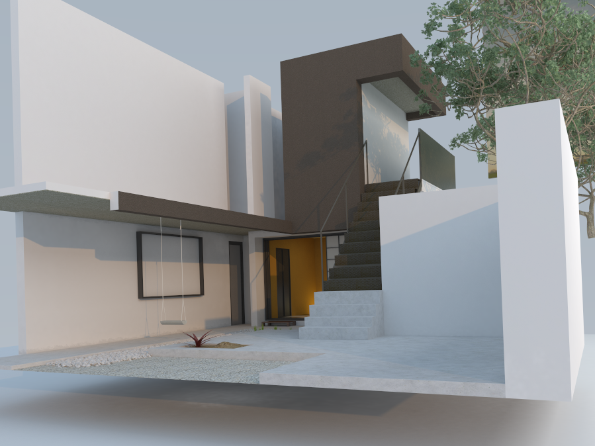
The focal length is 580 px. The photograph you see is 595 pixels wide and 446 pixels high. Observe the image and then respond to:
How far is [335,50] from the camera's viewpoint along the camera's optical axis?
1250cm

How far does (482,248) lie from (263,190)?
6444mm

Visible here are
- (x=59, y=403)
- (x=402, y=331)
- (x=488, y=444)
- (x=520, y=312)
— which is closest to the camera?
(x=520, y=312)

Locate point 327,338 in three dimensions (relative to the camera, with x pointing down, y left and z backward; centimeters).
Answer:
(178, -46, -892)

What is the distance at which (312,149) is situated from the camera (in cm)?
1257

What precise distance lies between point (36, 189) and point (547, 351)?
6.11m

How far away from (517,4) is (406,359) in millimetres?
5716

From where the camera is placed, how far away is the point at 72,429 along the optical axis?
6.71 metres

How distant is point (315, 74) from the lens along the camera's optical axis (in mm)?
12677

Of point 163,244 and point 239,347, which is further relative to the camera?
point 163,244

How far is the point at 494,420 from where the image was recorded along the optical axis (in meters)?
6.46

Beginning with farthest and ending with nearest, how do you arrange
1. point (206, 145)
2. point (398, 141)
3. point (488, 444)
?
1. point (398, 141)
2. point (206, 145)
3. point (488, 444)

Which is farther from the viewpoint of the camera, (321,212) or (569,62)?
(321,212)

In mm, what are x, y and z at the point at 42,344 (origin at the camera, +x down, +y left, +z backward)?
(1905, 4014, -9064)

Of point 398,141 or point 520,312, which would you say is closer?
point 520,312

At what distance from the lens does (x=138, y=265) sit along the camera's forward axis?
11099mm

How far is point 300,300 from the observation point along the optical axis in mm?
15200

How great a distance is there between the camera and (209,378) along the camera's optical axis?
616 cm

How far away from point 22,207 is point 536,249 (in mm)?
7165

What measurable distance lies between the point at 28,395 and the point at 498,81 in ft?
31.8

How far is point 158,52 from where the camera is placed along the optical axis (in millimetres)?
12275

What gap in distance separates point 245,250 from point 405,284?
6.09 metres

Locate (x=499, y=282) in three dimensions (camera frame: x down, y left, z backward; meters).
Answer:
(0.88, -2.98, -8.56)
